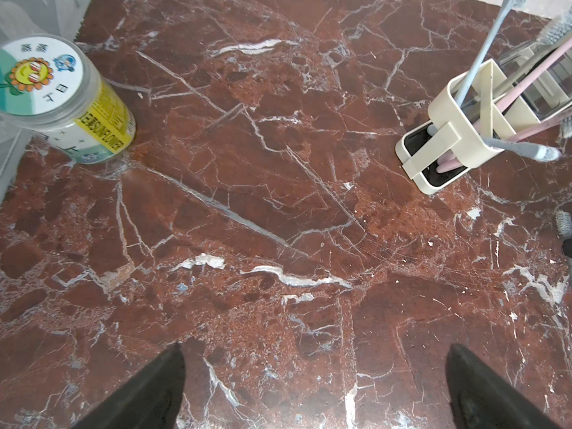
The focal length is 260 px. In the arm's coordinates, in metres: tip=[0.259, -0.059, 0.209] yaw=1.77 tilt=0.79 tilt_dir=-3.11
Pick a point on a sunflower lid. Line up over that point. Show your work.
Sunflower lid: at (33, 71)
Where the gripper would land: (285, 318)
Offset right in the picture ≈ -0.226 m
Offset up in the picture ≈ 0.197 m
Picture right, in the arm's axes = (cos(yaw), sin(yaw)) = (cos(1.77), sin(1.77)) = (-0.198, 0.980)
Picture up, in the arm's axes = (-sin(yaw), cos(yaw)) = (-0.980, -0.198)
Move = offset right × picture right + offset up × picture up = -0.226 × (-0.198, 0.980) + 0.197 × (-0.980, -0.198) = (-0.148, -0.260) m
Target = tip + move = (0.259, -0.059) + (-0.148, -0.260) = (0.111, -0.319) m
Length of the move = √((-0.148)² + (-0.260)²) = 0.299 m
Already lined up (within 0.02 m)? 0.299 ≥ 0.02, so no
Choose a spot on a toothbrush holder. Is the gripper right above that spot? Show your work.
Toothbrush holder: at (457, 139)
Where the gripper would land: (285, 318)
Offset right in the picture ≈ 0.158 m
Offset up in the picture ≈ 0.157 m
Picture right, in the arm's axes = (cos(yaw), sin(yaw)) = (cos(1.77), sin(1.77)) = (-0.198, 0.980)
Picture up, in the arm's axes = (-sin(yaw), cos(yaw)) = (-0.980, -0.198)
Move = offset right × picture right + offset up × picture up = 0.158 × (-0.198, 0.980) + 0.157 × (-0.980, -0.198) = (-0.185, 0.124) m
Target = tip + move = (0.259, -0.059) + (-0.185, 0.124) = (0.074, 0.065) m
Length of the move = √((-0.185)² + 0.124²) = 0.223 m
Lined up (within 0.02 m)? 0.223 ≥ 0.02, so no
